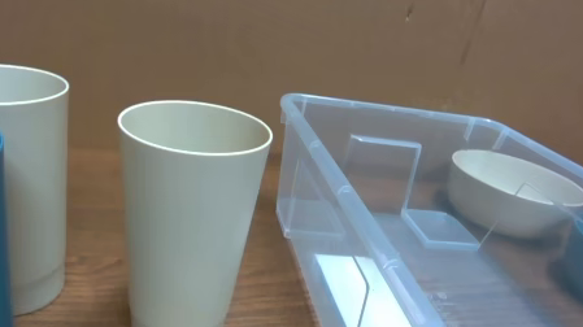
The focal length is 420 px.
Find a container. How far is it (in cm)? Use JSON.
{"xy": [382, 270], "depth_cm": 21.4}
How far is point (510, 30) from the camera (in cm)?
56.7
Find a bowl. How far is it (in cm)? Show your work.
Position in the image: (508, 192)
Opposite edges: (502, 234), (526, 161)
Apparent size = √((526 - 502)² + (234 - 161)²) = 77 px
Actual size ≈ 8.4 cm
Depth = focal length × actual size / apparent size = 420 × 8.4 / 77 = 45.8 cm
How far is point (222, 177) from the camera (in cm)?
21.9
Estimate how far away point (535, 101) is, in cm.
62.5
